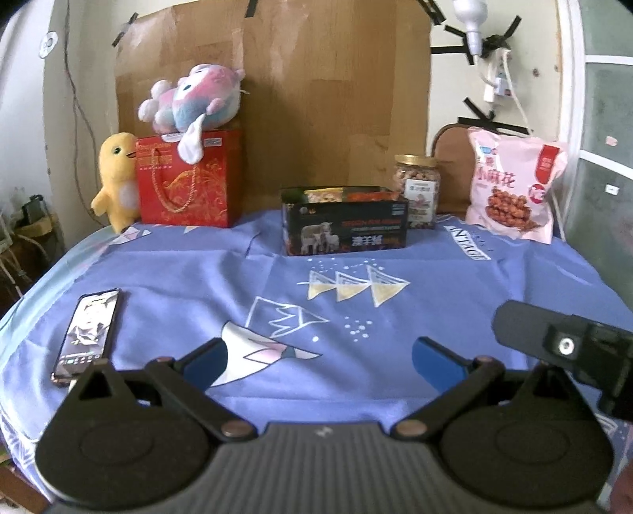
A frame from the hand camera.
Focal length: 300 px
The straight-line distance between the plush toy at column 194, row 99 and the spot at column 367, row 254 is 40.3 cm.
The z-distance from the camera to the red gift bag at column 190, row 180 is 50.0 cm.
Ranking the blue tablecloth at column 277, row 301 and the spot at column 367, row 254 by depth, the farther comes out as the spot at column 367, row 254.
From the lens, the phone at column 89, row 330 is about 26.0 cm away.
Along the camera's viewing axis, the pink snack bag at column 513, row 189 is 50.4 cm out.
Taking depth into account, the phone at column 89, row 330 and the pink snack bag at column 513, row 189 are 75.1 cm apart.
From the lens, the dark open box at column 345, row 221 is about 43.9 cm away.
